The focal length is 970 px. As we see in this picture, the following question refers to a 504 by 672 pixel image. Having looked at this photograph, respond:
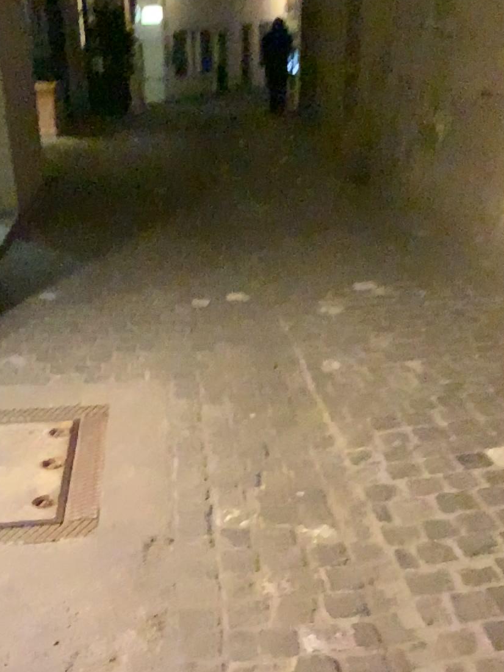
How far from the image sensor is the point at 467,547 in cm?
240

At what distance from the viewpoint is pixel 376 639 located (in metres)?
2.09

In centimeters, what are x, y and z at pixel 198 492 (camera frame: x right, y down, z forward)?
(-15, 44, 272)

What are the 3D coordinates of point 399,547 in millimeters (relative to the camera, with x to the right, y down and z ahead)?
(375, 539, 2430)

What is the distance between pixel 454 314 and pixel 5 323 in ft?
6.21

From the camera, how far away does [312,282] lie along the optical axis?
4.62 meters

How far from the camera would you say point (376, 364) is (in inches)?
143

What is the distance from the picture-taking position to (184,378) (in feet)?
11.6

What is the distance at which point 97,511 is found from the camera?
8.56 ft

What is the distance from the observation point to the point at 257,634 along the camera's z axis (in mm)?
2114

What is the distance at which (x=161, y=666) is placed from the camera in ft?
6.60

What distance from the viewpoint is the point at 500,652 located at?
202cm

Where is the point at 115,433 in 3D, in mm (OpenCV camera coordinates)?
(-429, 308, 3077)
